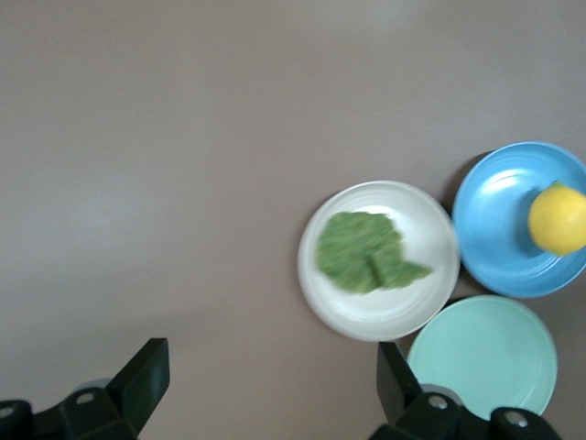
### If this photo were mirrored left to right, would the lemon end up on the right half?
no

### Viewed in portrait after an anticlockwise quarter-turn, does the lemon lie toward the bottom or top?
top

